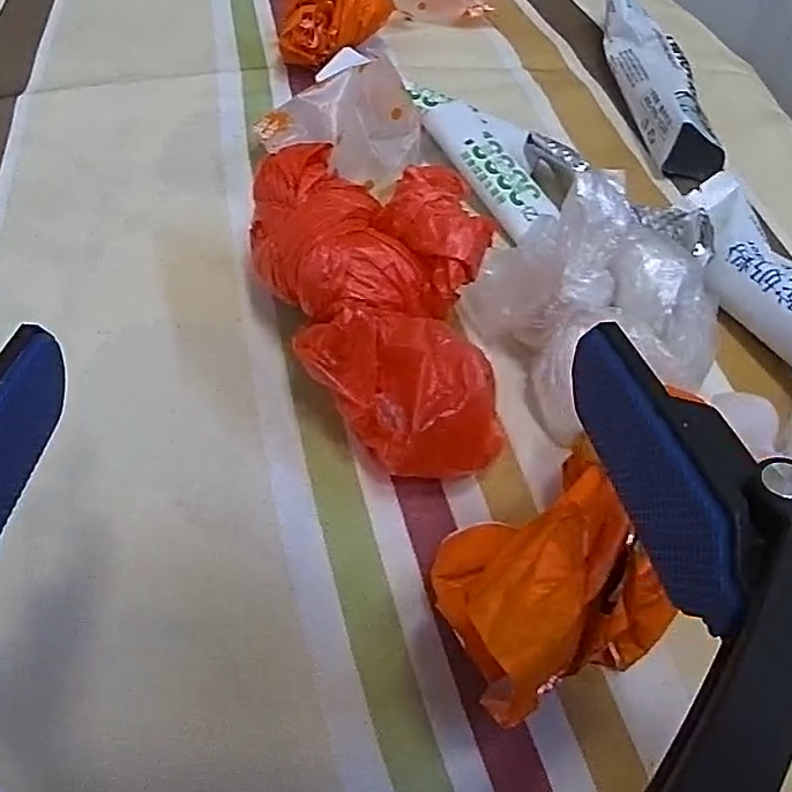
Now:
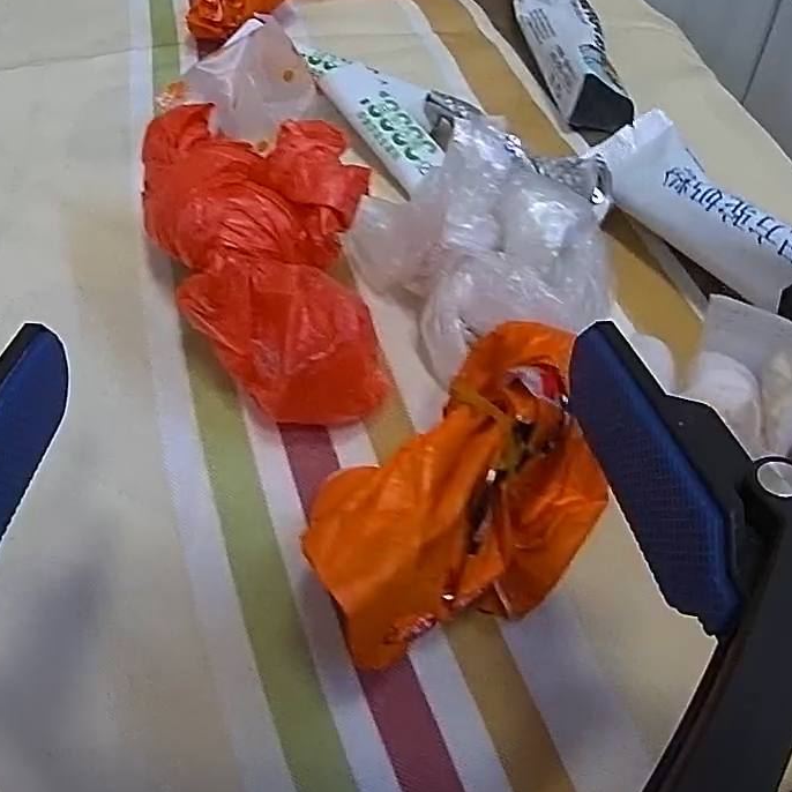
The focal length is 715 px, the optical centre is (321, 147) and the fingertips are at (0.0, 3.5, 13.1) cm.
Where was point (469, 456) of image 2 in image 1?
[614, 522]
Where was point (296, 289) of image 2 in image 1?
[424, 343]
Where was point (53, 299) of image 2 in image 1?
[150, 336]
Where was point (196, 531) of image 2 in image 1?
[307, 578]
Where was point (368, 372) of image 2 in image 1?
[490, 427]
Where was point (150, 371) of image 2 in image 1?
[257, 416]
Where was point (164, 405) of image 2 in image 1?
[273, 452]
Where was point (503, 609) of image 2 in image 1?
[612, 659]
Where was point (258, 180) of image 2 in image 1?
[380, 228]
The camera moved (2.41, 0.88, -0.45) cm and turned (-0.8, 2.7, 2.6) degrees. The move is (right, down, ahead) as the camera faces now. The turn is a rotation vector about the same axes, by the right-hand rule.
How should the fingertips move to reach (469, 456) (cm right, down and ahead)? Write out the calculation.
Same point in image 1: (614, 522)
Lens distortion: too large to triangulate
Estimated depth ~ 11.6 cm
Right of the camera ~ 2.6 cm
Down from the camera ~ 5.5 cm
Offset = (right, down, depth) - fingertips = (2.6, 5.5, 11.6) - (0.0, 3.5, 13.1) = (2.6, 2.0, -1.5) cm
Between the fingers? maybe
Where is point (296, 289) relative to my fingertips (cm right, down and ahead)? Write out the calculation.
Same point in image 1: (424, 343)
Lens distortion: small
Without the rotation = (424, 343) rotated by (0.8, -2.7, -2.6) degrees = (398, 327)
Parallax in x = 398 - 296 = 102 px
Pixels from centre = 398 - 321 = 77 px
Depth = (focal length * move right - pixels from centre * move ahead) / parallax = (715 * 2.41 - 77 * (-0.45)) / 102 = (1723.15 - (-34.65)) / 102 = 1757.8 / 102 = 17.2 cm
Right of the camera = (x - centre x) * depth / focal length = (296 - 321) * 17.2 / 715 = -0.6 cm
Down from the camera = (y - centre y) * depth / focal length = (289 - 147) * 17.2 / 715 = 3.4 cm
Offset = (right, down, depth) - fingertips = (-0.6, 3.4, 17.2) - (0.0, 3.5, 13.1) = (-0.6, -0.1, 4.1) cm
Between the fingers? no
